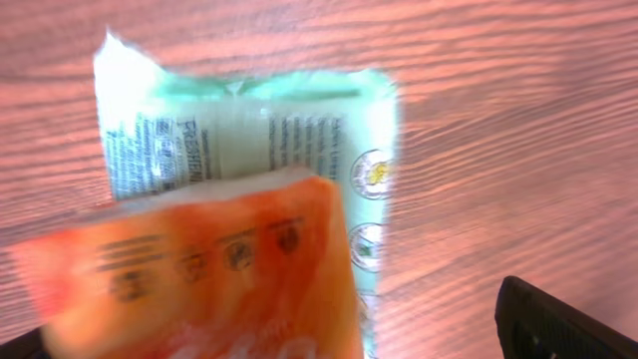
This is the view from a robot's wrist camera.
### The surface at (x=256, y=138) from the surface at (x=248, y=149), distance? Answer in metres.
I'd say 0.008 m.

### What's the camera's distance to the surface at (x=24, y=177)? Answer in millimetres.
Somewhere near 164 mm.

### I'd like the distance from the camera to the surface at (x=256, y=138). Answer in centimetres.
Looks like 18.2 cm.

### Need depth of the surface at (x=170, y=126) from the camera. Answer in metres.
Depth: 0.173 m.

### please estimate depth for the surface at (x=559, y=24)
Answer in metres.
Maybe 0.204 m.

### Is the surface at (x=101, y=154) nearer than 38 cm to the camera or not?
yes

